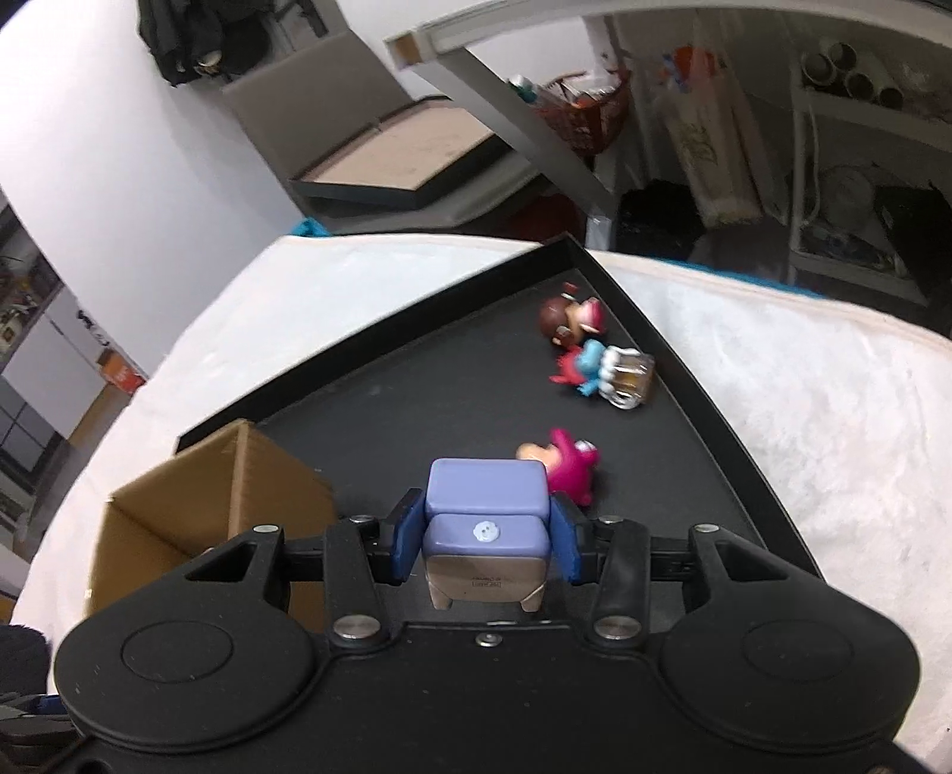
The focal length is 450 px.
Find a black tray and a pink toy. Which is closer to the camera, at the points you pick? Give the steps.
Black tray: pixel (451, 377), depth ≈ 31.1 cm
Pink toy: pixel (566, 461), depth ≈ 20.6 cm
Compare the depths: 20.6 < 31.1
Closer: pink toy
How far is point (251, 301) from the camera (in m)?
0.56
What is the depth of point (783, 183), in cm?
45.6
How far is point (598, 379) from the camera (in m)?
0.25
